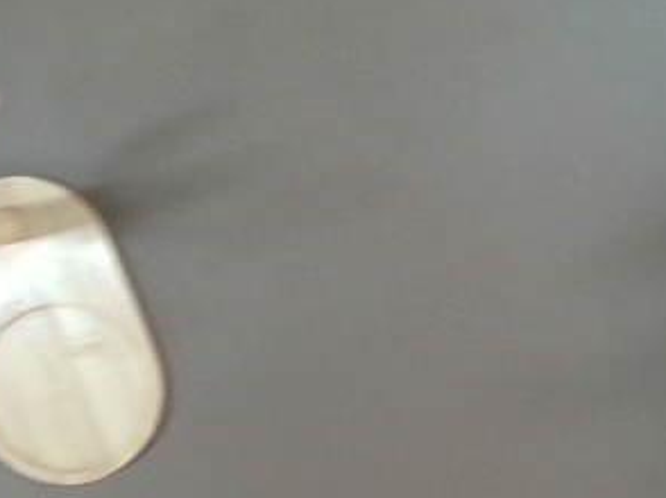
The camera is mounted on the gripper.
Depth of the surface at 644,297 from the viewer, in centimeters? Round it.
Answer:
approx. 61 cm
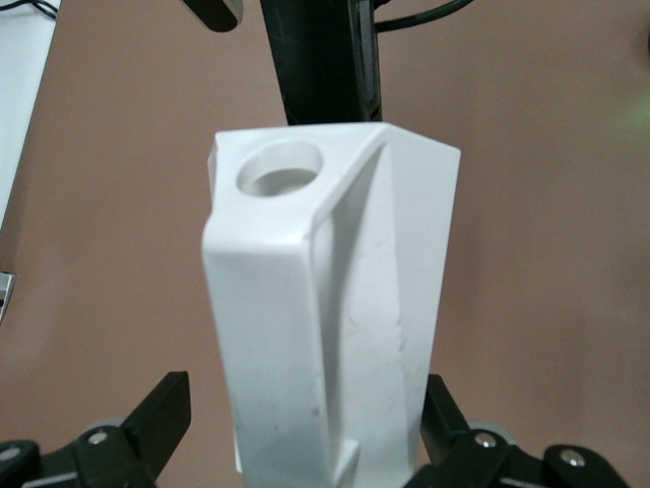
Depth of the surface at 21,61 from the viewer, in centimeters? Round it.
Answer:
approx. 61 cm
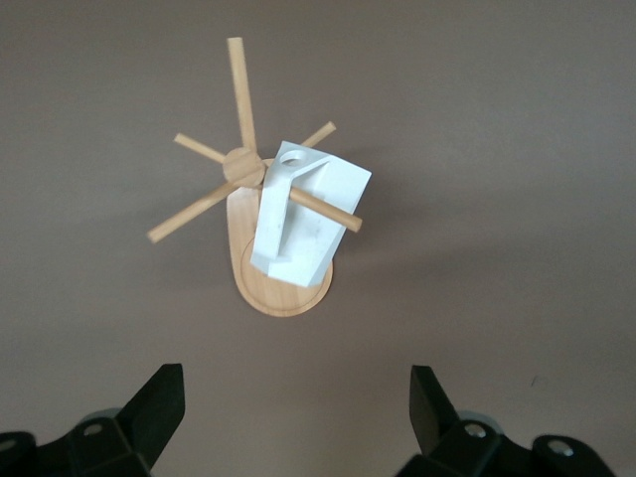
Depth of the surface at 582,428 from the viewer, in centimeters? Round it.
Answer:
approx. 60 cm
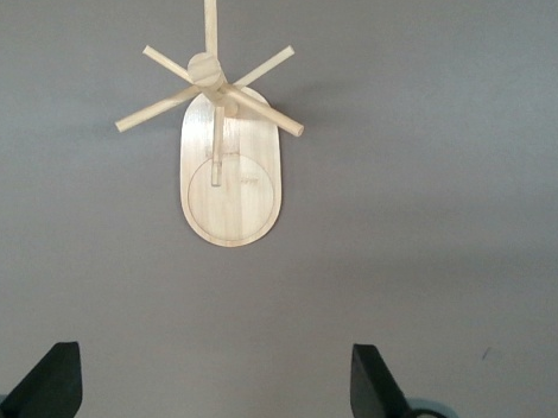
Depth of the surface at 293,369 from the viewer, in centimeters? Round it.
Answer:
approx. 67 cm
